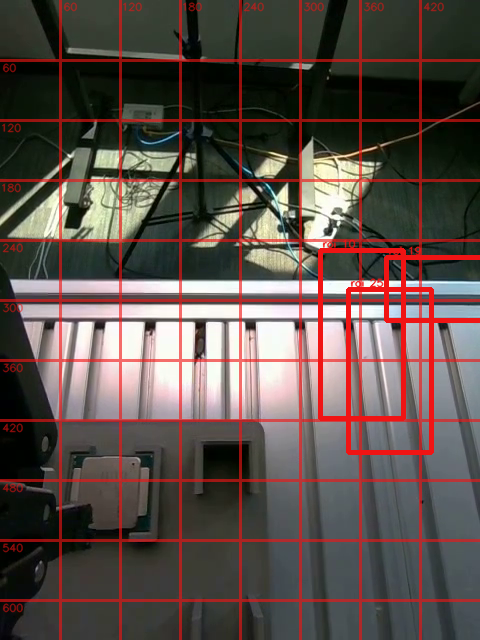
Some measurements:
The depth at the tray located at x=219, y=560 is 28.0cm.
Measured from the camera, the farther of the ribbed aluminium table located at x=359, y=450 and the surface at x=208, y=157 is the surface at x=208, y=157.
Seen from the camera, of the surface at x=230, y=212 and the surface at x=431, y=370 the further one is the surface at x=230, y=212.
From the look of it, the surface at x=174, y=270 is 128.2cm from the camera.
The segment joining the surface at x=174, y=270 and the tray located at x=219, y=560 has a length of 107.2cm.
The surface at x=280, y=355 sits 32.0cm from the camera.
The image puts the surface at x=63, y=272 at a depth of 127.4cm.
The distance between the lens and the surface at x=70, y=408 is 32.3cm.
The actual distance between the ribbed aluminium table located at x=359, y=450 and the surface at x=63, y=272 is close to 119.6cm.
